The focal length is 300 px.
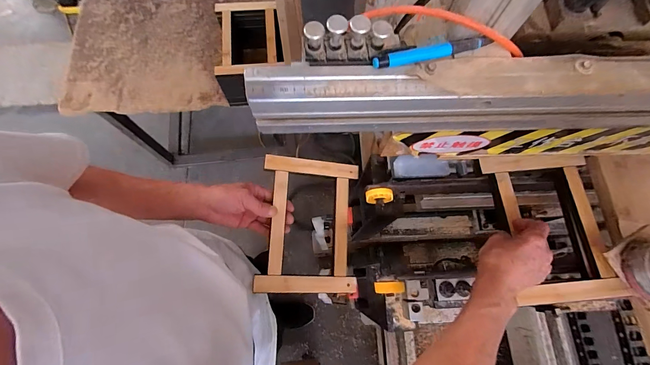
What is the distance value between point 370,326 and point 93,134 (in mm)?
1698

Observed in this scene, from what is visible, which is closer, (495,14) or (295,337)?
(495,14)

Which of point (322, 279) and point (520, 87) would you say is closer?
point (520, 87)

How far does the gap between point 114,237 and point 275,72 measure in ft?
0.688

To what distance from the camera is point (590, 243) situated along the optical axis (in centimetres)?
47.9

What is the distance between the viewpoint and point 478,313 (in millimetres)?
361

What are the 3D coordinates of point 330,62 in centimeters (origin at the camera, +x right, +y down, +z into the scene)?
(0.6, -12.0, 29.6)

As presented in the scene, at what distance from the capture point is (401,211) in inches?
23.39

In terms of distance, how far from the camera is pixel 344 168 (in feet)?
1.903

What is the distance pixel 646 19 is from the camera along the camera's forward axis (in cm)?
58.3

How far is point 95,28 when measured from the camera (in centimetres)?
106.0

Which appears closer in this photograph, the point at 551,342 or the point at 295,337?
the point at 551,342

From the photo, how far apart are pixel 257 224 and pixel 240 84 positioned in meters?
0.454

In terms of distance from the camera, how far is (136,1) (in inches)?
44.03

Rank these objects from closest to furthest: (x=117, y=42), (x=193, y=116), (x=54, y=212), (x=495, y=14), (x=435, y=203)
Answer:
(x=54, y=212) < (x=495, y=14) < (x=435, y=203) < (x=117, y=42) < (x=193, y=116)

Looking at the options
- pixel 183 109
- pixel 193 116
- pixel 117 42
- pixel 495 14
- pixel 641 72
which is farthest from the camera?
pixel 193 116

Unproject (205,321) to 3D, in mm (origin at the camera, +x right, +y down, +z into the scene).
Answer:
(-120, 139, 299)

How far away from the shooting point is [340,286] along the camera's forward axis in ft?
1.753

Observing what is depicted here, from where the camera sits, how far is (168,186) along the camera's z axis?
1.536ft

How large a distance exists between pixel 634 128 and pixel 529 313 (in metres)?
1.097

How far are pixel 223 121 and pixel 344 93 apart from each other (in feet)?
4.745

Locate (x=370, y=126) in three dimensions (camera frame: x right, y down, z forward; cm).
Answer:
(5.4, -6.6, 35.2)

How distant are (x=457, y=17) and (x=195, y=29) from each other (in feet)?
3.469
